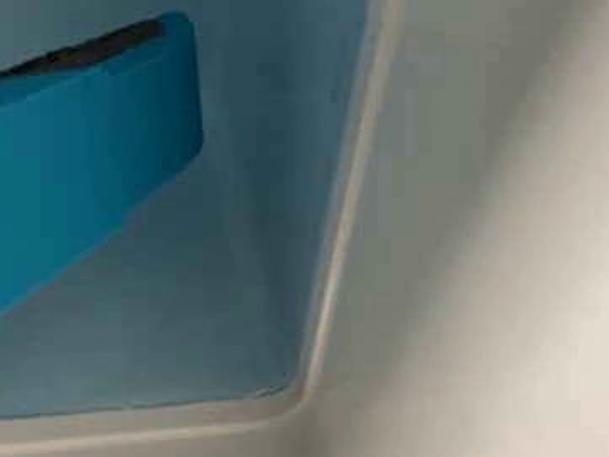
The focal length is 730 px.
the surface at <122, 363> camera depth: 19 cm.
additional distance the surface at <36, 316> beyond the surface at <579, 275>: 12 cm.
measured depth of the surface at <206, 257>: 22 cm.
depth at the surface at <447, 260>: 10 cm.
lens-to-surface at <355, 366> distance: 14 cm.
the surface at <544, 388> range from camera: 8 cm.
spatial distance the surface at <206, 257> to the surface at <579, 275>: 15 cm.
direct distance the surface at <122, 363>–the surface at <544, 388>: 13 cm.
